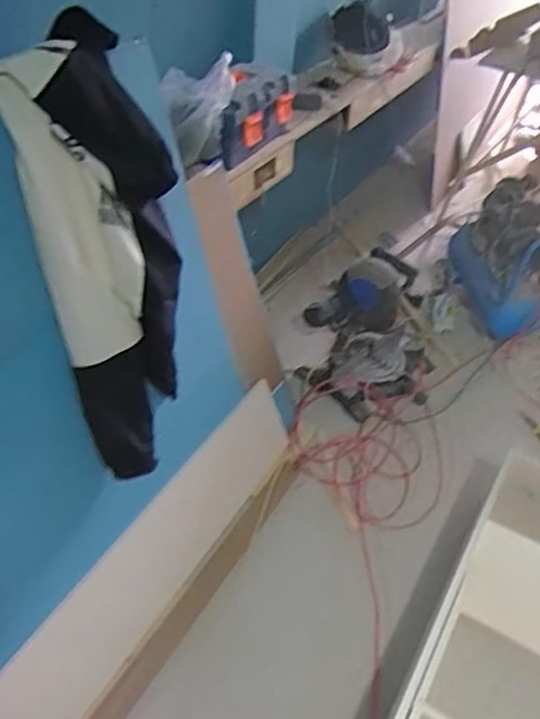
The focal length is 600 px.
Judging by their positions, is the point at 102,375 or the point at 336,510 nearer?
the point at 102,375

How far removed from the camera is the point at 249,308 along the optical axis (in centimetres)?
179.7

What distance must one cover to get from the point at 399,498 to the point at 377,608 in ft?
1.216

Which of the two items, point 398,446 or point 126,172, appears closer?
point 126,172

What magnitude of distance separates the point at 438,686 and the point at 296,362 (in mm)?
1220

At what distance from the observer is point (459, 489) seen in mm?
1895

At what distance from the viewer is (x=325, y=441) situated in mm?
2003

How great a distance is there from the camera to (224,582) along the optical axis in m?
1.621

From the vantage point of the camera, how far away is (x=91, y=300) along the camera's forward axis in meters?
1.201

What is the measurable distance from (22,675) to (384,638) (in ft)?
2.894

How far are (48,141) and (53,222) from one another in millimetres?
140

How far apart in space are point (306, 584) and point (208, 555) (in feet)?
0.916

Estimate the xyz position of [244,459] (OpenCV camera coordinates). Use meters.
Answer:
(-0.079, 0.304, 1.813)

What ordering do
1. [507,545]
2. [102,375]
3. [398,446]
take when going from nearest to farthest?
[102,375] → [507,545] → [398,446]

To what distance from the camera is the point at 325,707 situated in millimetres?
1435

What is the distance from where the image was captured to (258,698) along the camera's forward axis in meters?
1.444

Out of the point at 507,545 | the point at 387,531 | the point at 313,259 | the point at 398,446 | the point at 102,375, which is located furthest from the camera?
the point at 313,259

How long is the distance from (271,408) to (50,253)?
0.925 meters

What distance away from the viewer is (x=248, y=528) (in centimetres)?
173.2

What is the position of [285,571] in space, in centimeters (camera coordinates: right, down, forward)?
(4.2, 59.1, 166.5)

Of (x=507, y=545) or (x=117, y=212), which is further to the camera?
(x=507, y=545)

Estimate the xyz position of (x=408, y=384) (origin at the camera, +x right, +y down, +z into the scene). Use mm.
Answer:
(506, 92, 2204)

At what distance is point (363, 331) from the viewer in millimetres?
2262
